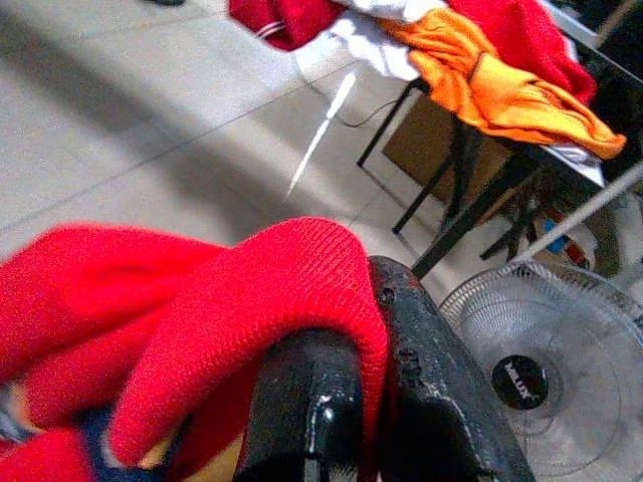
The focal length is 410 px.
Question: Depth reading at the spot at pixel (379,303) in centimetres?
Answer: 7.4

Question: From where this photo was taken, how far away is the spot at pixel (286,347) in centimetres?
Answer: 5.9

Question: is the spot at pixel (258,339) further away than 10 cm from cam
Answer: no

